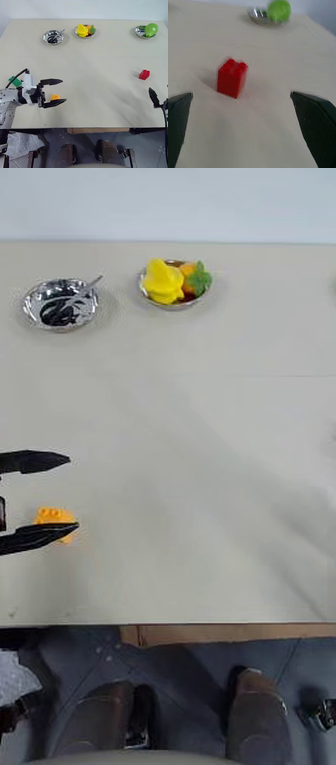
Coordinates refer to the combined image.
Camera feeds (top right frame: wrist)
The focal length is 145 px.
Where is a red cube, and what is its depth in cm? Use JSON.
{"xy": [232, 78], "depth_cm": 18.2}
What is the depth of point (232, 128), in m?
0.161
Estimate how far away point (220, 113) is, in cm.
18.0
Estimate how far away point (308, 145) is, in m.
0.080
